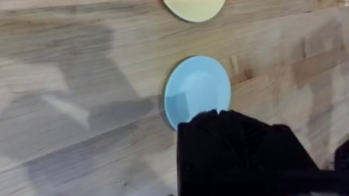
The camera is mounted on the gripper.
Which one is farther, camera-wise: point (25, 144) or the cream plate located at (194, 8)? -> Comparing how far point (25, 144) and the cream plate located at (194, 8) are from the camera, the farther is the cream plate located at (194, 8).
Which one is farther, camera-wise: point (32, 64) or the blue plate located at (197, 90)? -> Comparing how far point (32, 64) and the blue plate located at (197, 90) are from the camera, the farther is the blue plate located at (197, 90).
Which one is farther, camera-wise: point (111, 72) or point (339, 99)? -> Comparing how far point (111, 72) and point (339, 99) are from the camera, the farther is point (339, 99).
Which one is farther, camera-wise: point (105, 66) or point (144, 132)? -> Comparing how far point (105, 66) and point (144, 132) are from the camera, the farther is point (144, 132).
Could you estimate how far point (116, 155) is from the camera? Give it in centimeters. A rough figure will do. -> From where the picture was taken, point (116, 155) is about 24 centimetres away.
